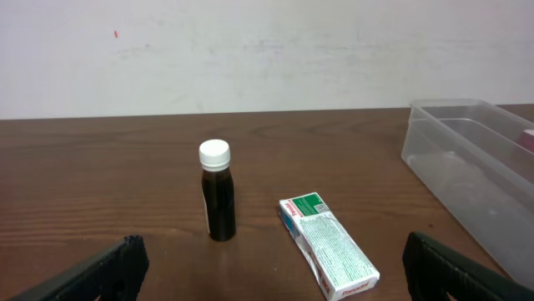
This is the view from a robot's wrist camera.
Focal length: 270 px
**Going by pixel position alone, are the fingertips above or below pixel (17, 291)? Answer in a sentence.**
The fingertips appear above pixel (17, 291) in the camera image.

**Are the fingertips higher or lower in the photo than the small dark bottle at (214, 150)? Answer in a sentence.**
The fingertips are lower in the photo.

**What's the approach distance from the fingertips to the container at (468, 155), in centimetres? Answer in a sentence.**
For the fingertips to be even with the container at (468, 155), the arm must advance 20.6 cm.

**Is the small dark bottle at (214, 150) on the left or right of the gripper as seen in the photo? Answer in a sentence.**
With respect to the fingers, the small dark bottle at (214, 150) is located on the left.

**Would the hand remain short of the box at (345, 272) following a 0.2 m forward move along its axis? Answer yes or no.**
No

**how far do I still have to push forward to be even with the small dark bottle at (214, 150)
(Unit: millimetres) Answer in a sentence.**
Counting only the direction the gripper points, the small dark bottle at (214, 150) is ahead of the jaw tips by 162 mm.

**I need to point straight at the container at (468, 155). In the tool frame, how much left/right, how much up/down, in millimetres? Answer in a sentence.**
Aligning the claw with the container at (468, 155) in the end effector's frame takes 231 mm right and 69 mm down.

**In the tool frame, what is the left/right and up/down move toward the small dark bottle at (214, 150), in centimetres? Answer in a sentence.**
The alignment correction needed for the small dark bottle at (214, 150) in the end effector's frame is 5.2 cm left and 4.2 cm down.

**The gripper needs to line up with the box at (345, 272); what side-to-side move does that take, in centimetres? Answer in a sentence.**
To line the gripper up with the box at (345, 272), it needs to move 7.0 cm right.

